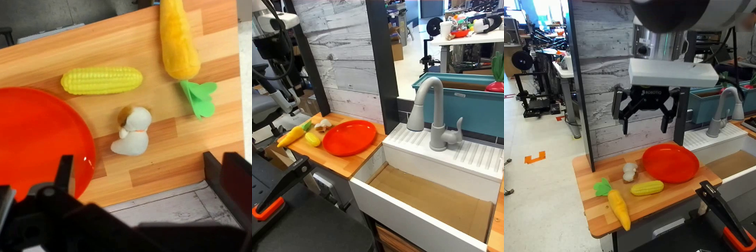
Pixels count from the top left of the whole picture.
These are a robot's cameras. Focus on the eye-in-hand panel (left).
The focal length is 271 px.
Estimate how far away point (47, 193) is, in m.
0.111
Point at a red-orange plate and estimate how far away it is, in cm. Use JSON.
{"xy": [18, 140], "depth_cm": 34.9}
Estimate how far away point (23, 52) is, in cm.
31.0
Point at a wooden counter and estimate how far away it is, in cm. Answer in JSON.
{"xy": [162, 168], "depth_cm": 37.9}
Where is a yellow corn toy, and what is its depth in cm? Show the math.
Position in the image: (102, 80)
Endpoints: (60, 82), (143, 79)
Size in the image = sqrt((143 - 60)^2 + (82 - 79)^2) = 83 px
True size: about 9.4 cm
Depth = focal length * true size / size in the image = 271 * 9.4 / 83 = 30.7 cm
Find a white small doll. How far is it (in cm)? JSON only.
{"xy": [134, 142], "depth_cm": 32.8}
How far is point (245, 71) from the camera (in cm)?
84.1
